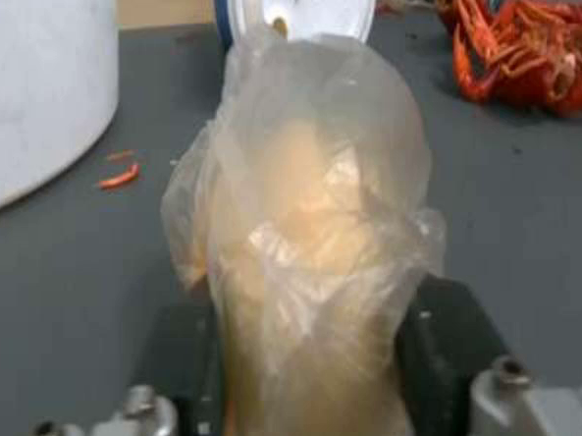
The camera depth at the spot at <365, 367> is 9.7 centimetres.
The camera depth at the pale bun at pixel <303, 291> is 9.3 centimetres.
The camera depth at the spot at <339, 67> is 12.0 centimetres.
The camera depth at the spot at <59, 166> is 22.0 centimetres.
The camera depth at the spot at <343, 124> is 11.1 centimetres.
The camera depth at the spot at <88, 280> is 17.3 centimetres.
